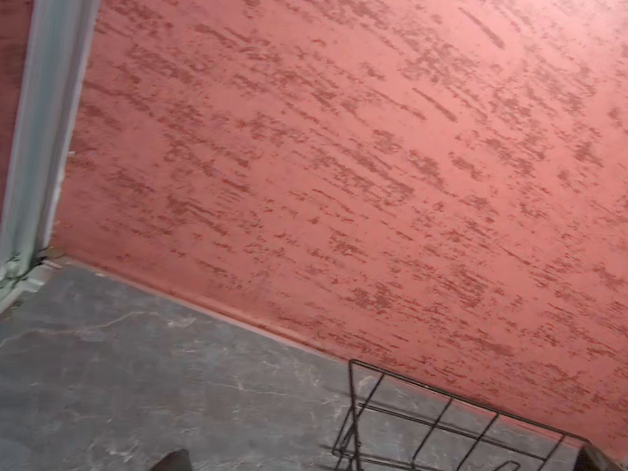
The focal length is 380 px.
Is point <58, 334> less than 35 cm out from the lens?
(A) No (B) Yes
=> (A) No
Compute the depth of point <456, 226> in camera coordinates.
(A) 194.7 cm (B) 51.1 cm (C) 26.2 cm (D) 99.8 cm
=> (B) 51.1 cm
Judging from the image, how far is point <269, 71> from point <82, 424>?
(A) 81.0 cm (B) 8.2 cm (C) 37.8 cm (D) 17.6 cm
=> (C) 37.8 cm
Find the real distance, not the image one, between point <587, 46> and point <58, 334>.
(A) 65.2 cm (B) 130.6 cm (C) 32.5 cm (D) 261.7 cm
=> (A) 65.2 cm
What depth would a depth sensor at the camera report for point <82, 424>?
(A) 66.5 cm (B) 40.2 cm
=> (B) 40.2 cm
